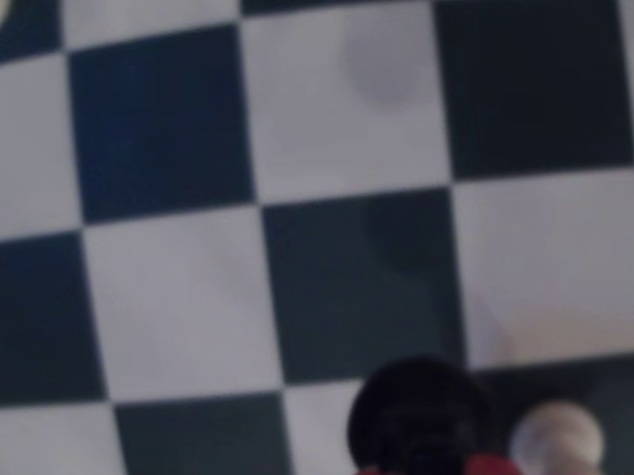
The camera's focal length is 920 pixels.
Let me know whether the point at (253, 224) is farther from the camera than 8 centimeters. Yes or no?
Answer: Yes.
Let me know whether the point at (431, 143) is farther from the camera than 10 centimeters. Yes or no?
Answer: Yes.
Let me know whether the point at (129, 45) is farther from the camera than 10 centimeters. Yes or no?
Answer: Yes.
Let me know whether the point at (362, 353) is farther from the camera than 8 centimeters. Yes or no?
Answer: Yes.
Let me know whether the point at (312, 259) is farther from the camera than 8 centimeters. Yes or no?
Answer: Yes.
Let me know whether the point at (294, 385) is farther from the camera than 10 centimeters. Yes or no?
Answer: Yes.
